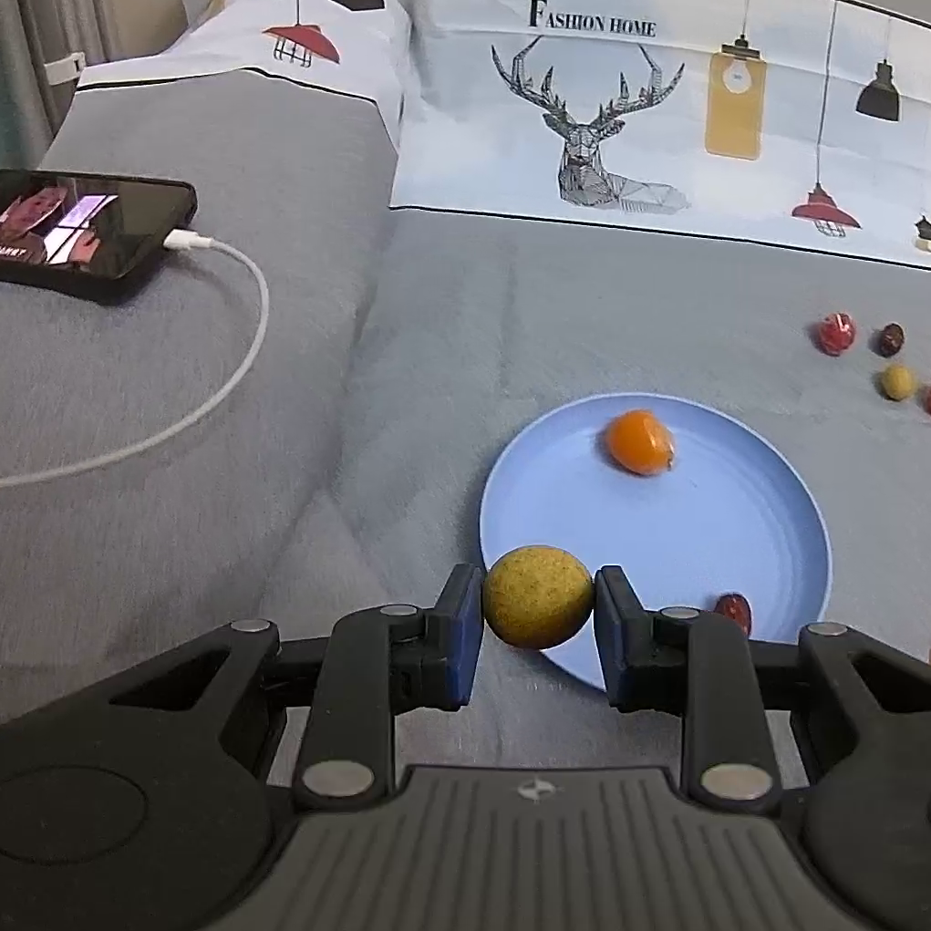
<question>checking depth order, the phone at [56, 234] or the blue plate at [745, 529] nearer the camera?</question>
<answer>phone</answer>
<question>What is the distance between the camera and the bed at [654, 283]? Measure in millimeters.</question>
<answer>543</answer>
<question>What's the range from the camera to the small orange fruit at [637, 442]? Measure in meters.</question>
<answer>0.397</answer>
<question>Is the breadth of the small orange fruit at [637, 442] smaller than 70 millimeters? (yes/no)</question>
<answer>Yes.</answer>
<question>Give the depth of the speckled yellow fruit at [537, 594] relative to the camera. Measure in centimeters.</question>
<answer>13.3</answer>
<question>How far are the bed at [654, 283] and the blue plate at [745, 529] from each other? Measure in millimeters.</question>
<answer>235</answer>
